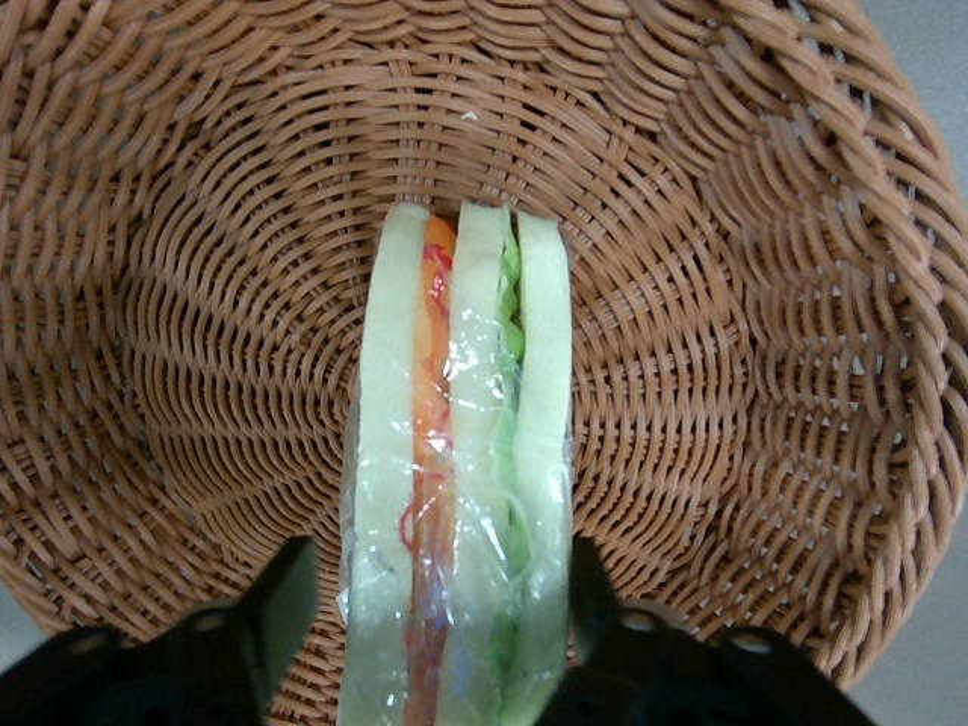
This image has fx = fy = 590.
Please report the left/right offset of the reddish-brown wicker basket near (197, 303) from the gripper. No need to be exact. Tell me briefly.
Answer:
About 9 cm to the left, I think.
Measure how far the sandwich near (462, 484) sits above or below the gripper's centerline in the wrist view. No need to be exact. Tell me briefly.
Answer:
Around 3 cm up, I think.
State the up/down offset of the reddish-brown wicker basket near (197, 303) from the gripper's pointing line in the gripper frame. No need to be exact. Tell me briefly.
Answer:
7 cm up in the tool frame.
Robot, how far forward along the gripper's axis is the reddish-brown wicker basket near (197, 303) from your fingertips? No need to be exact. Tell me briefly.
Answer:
Approx. 5 cm.
